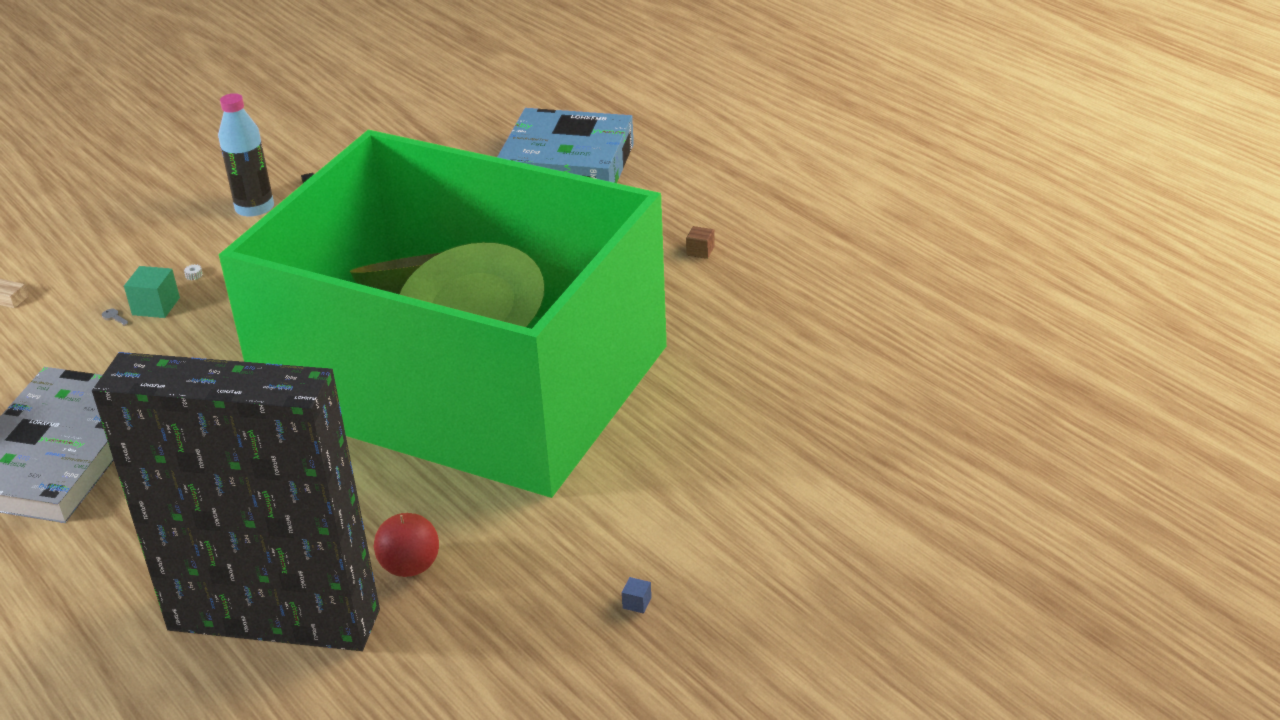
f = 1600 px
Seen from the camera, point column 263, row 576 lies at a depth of 1.5 meters.
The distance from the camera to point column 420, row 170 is 2.0 meters.
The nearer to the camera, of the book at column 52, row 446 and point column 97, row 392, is point column 97, row 392.
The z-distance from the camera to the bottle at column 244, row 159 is 2.2 meters.
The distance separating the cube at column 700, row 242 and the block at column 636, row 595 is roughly 0.6 meters.
